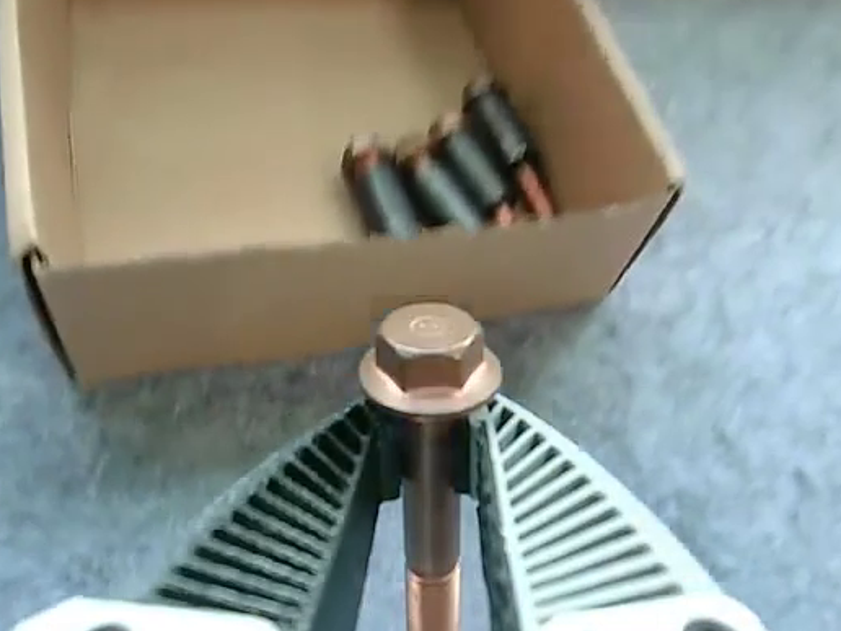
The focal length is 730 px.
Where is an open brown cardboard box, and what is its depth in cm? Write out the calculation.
Position in the image: (336, 297)
Endpoints: (2, 148), (651, 107)
Apparent span = √((651 − 2)² + (148 − 107)²) = 650 px
Real span ≈ 17.9 cm
Depth = focal length × real span ÷ apparent span = 730 × 17.9 ÷ 650 = 20.1 cm
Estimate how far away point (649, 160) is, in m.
0.226
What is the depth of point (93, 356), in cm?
19.1
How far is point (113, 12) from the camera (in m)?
0.285
